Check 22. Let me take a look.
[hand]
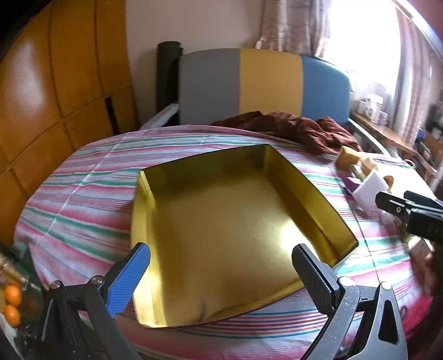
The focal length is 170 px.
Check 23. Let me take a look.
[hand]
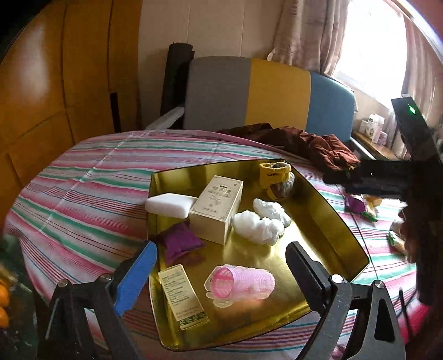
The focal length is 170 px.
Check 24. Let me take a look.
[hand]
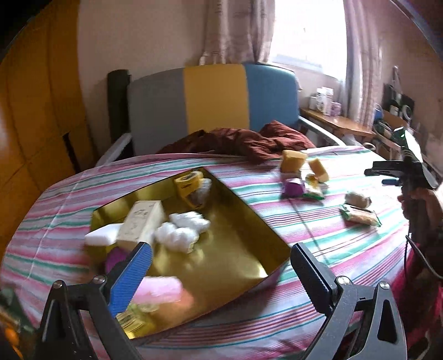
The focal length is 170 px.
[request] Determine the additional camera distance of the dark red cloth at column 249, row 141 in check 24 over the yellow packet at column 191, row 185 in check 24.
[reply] 16.3 centimeters
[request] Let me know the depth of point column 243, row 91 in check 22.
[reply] 83.2 centimeters
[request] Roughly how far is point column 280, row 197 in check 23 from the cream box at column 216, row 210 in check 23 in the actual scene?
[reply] 13.3 centimeters
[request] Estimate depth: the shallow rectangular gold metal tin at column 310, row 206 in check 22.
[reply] 26.1 centimeters
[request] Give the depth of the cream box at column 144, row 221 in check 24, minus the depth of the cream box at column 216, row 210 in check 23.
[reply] 3.6 centimeters
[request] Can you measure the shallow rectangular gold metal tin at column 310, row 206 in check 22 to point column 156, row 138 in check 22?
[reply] 48.7 centimeters
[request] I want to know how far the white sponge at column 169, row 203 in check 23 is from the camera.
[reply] 20.4 centimeters
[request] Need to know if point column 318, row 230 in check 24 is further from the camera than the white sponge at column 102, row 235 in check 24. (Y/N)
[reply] Y
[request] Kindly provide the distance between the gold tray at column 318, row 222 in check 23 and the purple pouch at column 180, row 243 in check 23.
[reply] 23.7 centimeters
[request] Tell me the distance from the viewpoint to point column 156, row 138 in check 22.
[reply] 51.6 centimeters
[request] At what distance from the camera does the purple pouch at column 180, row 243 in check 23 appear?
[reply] 20.7 centimeters
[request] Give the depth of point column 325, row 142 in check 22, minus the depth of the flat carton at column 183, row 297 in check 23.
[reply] 26.9 centimeters
